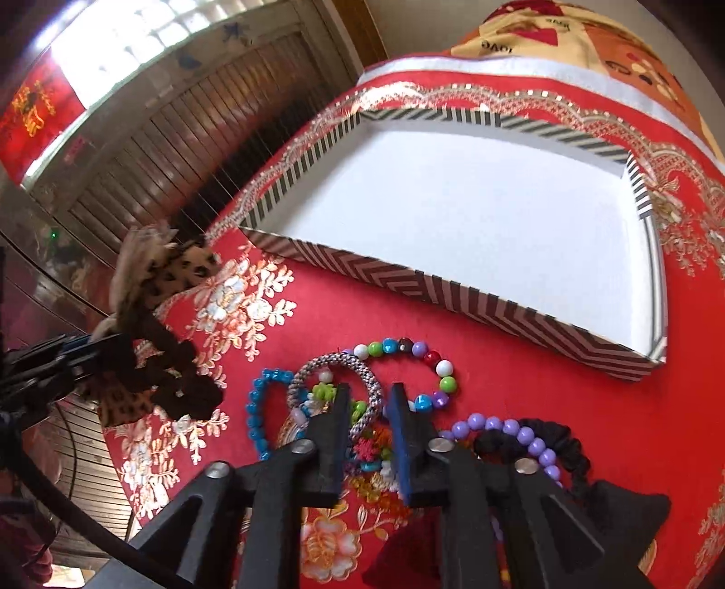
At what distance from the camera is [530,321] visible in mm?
122

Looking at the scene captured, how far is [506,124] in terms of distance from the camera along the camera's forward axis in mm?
210

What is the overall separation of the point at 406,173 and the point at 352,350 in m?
0.184

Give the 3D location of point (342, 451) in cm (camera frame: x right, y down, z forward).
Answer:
(-0.7, 4.2, 8.2)

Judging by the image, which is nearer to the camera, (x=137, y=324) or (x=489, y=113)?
(x=137, y=324)

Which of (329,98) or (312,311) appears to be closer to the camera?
(312,311)

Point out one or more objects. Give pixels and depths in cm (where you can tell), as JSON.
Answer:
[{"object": "black scrunchie", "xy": [562, 435], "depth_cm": 10.5}, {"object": "multicoloured bead bracelet", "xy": [391, 347]}, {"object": "grey braided bracelet", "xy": [317, 363]}, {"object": "blue bead bracelet", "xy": [254, 408]}]

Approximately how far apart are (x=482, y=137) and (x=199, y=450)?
1.352ft

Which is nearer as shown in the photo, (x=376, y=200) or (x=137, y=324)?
(x=137, y=324)

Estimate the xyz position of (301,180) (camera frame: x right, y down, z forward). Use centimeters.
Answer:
(-6.9, -15.2, 26.8)

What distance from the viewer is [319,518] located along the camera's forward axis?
0.446 ft

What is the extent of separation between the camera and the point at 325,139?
0.897 ft

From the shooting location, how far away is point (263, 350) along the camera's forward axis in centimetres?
20.4

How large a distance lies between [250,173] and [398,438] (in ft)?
1.885

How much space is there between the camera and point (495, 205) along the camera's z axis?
0.635ft

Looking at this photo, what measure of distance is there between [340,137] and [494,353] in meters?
0.299

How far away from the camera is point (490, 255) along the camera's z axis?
6.90 inches

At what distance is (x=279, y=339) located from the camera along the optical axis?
0.204 meters
